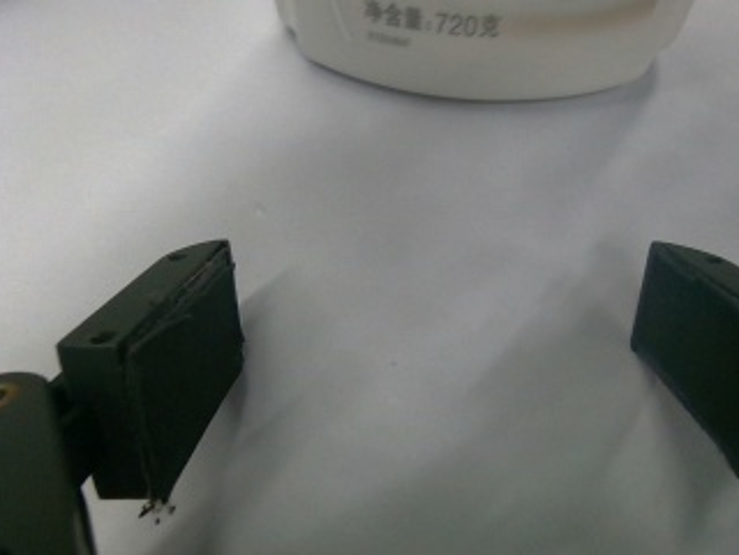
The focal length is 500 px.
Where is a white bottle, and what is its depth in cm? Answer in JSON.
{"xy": [458, 49], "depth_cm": 11.8}
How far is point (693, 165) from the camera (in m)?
0.122
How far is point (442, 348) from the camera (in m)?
0.102
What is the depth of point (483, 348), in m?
0.102
